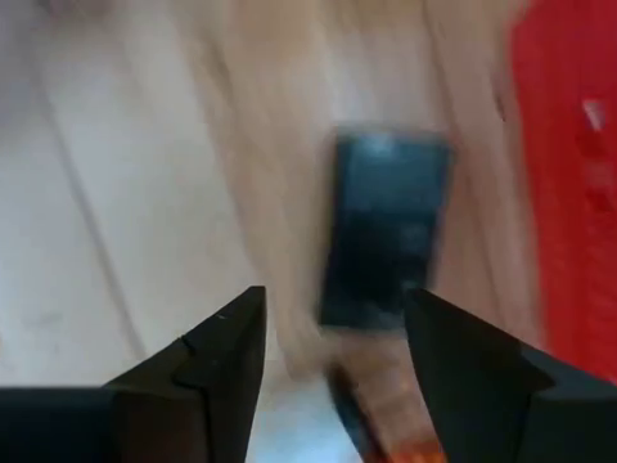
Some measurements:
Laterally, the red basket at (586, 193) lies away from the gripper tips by 63 mm right.
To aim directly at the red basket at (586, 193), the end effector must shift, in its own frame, up.
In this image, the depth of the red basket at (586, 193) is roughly 105 mm.
